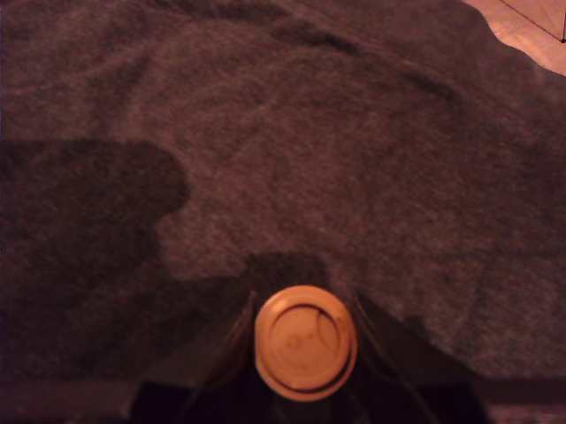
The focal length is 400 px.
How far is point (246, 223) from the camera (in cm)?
15.8
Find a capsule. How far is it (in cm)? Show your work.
Pixel: (305, 344)
Edges: (305, 285), (305, 401)
Apparent span = 401 - 285 = 116 px
Actual span: about 2.8 cm
Depth = focal length * actual span / apparent span = 400 * 2.8 / 116 = 9.7 cm
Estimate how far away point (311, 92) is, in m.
0.193
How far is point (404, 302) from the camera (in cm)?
15.2
